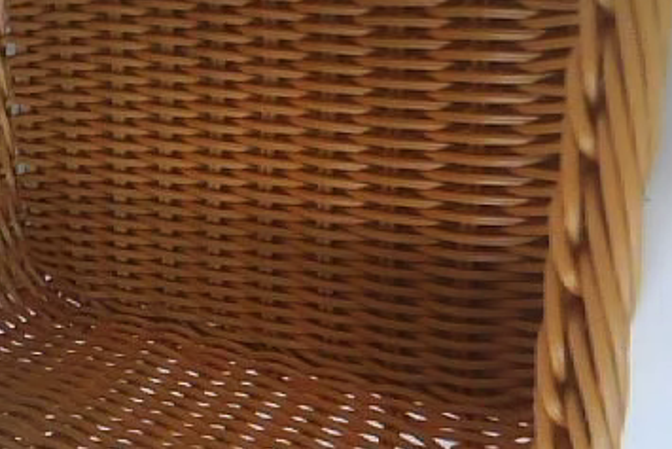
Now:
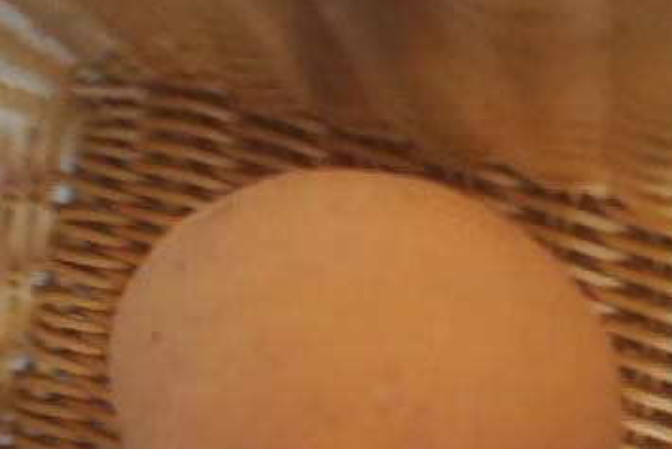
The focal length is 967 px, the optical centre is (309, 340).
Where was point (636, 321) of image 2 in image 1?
[316, 38]
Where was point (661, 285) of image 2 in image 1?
[324, 9]
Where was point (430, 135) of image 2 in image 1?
out of view
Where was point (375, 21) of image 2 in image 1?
out of view
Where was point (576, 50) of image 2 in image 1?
out of view
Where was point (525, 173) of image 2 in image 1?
out of view
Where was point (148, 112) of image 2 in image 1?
out of view
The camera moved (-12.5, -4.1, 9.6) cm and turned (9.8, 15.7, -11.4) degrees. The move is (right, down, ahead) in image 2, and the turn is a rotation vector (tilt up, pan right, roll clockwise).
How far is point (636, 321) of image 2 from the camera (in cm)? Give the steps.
Match in image 1: (316, 38)
Lens distortion: small
Without the rotation = (316, 38) rotated by (-9.8, -15.7, 11.4) degrees = (95, 187)
Parallax in x = 95 − 636 = -541 px
Pixels from centre = 95 − 309 = -214 px
Depth = (focal length × move right − pixels from centre × move ahead) / parallax = (967 × (-12.5) − (-214) × 9.6) / (-541) = (-12087.5 − (-2054.4)) / (-541) = -10033.1 / (-541) = 18.5 cm
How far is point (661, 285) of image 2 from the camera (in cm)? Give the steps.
Match in image 1: (324, 9)
Lens distortion: small
Without the rotation = (324, 9) rotated by (-9.8, -15.7, 11.4) degrees = (109, 162)
Parallax in x = 109 − 661 = -552 px
Pixels from centre = 109 − 309 = -200 px
Depth = (focal length × move right − pixels from centre × move ahead) / parallax = (967 × (-12.5) − (-200) × 9.6) / (-552) = (-12087.5 − (-1920)) / (-552) = -10167.5 / (-552) = 18.4 cm
